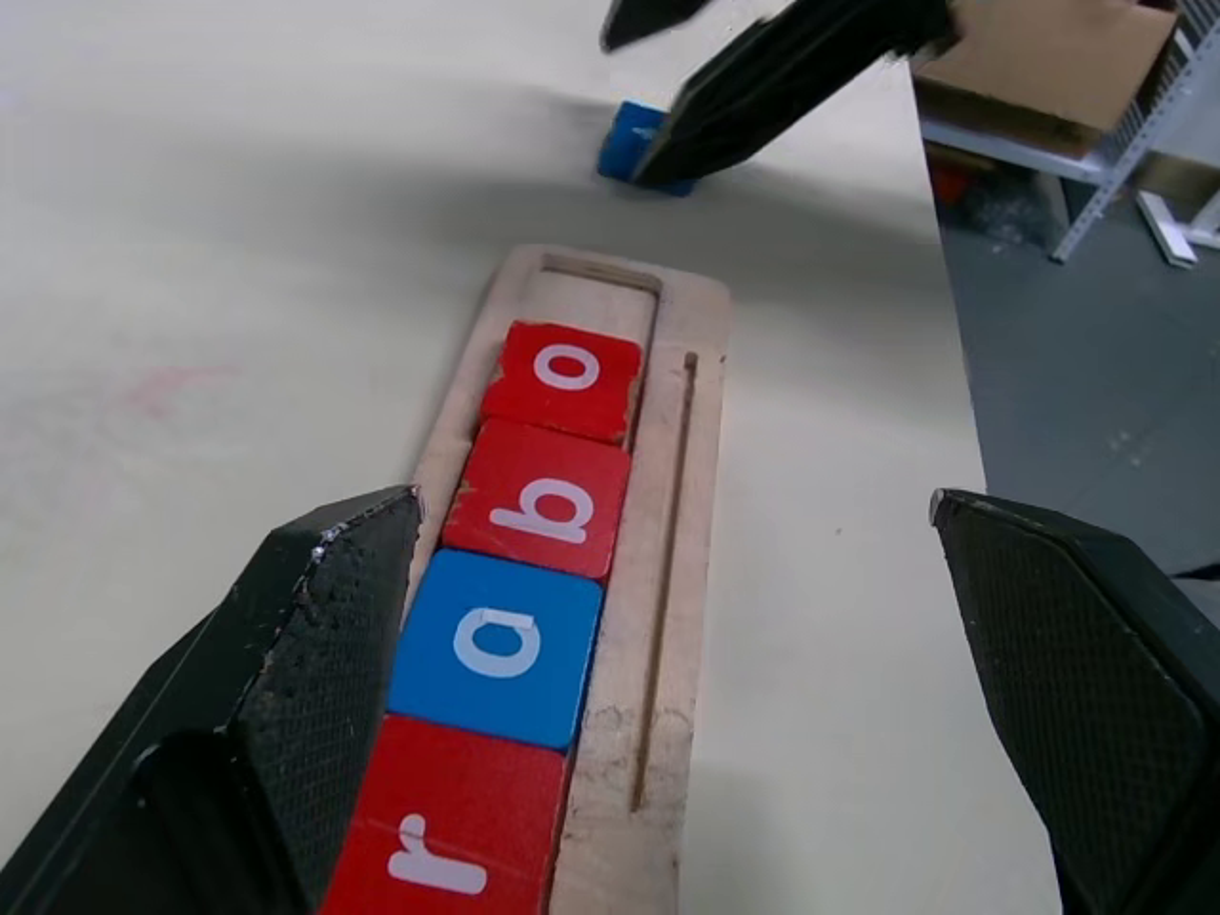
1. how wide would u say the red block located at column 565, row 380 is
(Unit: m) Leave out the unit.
0.029
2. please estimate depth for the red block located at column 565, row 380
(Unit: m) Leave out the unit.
0.156
